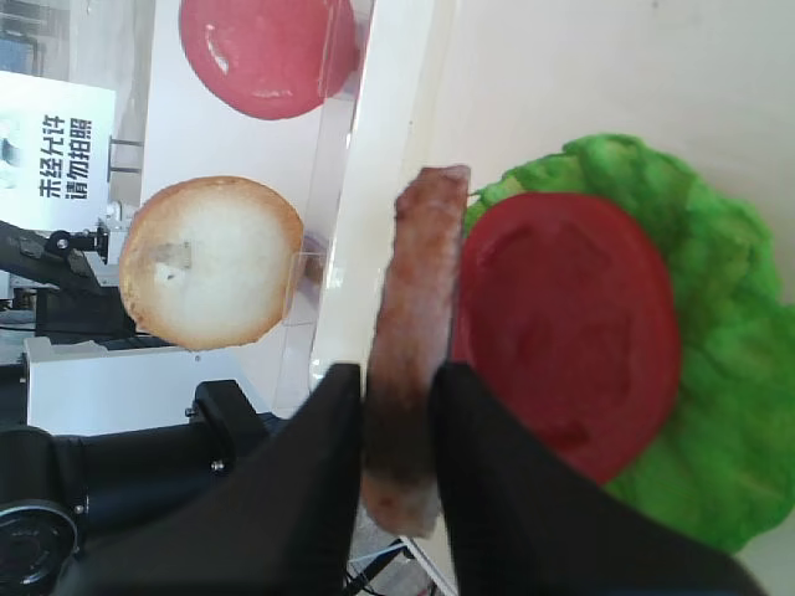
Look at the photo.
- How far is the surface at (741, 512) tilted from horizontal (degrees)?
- 5°
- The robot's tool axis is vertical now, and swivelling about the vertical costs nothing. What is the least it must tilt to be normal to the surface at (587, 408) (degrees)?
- 2°
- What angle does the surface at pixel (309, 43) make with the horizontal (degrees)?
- 69°
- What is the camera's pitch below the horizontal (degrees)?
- 35°
